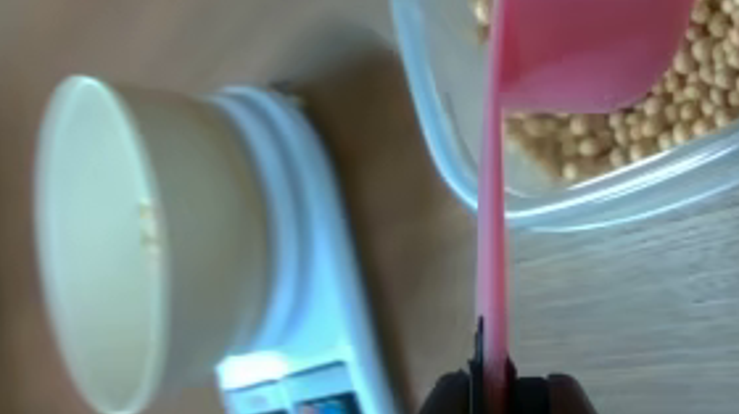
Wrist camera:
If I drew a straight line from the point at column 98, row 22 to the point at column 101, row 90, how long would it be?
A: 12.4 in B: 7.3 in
A

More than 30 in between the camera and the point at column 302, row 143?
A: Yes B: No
B

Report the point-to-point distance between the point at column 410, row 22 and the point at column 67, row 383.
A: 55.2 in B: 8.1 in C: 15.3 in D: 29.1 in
D

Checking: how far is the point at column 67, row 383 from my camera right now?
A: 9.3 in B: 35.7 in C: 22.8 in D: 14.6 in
B

